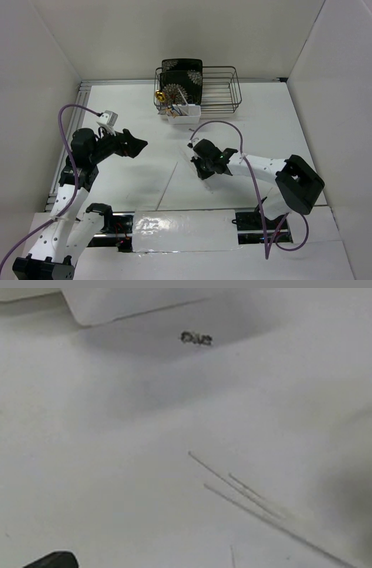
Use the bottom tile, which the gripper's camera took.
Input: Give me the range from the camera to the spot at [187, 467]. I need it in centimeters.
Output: Its depth is about 43.1 cm.
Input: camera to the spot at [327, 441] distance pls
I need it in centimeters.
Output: Somewhere near 48.8 cm.
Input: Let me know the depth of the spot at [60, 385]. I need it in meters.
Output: It's roughly 0.429 m from the lens.
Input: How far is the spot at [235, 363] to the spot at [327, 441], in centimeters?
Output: I'd say 10.5 cm.
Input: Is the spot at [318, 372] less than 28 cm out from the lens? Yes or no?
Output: no
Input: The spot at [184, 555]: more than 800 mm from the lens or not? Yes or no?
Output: no
